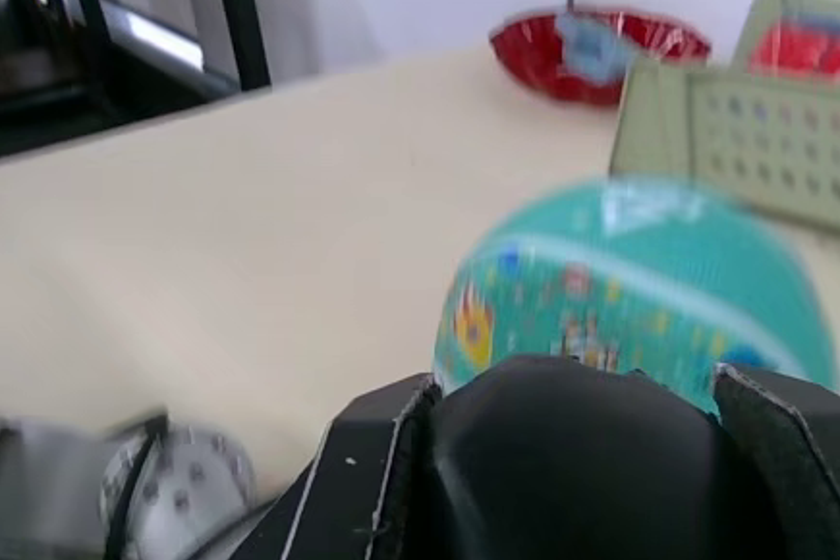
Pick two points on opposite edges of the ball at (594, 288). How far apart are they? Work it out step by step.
True size ≈ 15.1 cm
Edges: (456, 277), (821, 307)
Size in pixels = sqrt((821 - 456)^2 + (307 - 277)^2) = 366 px
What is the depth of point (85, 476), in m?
0.288
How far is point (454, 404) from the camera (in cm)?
8.2
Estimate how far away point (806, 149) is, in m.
0.539
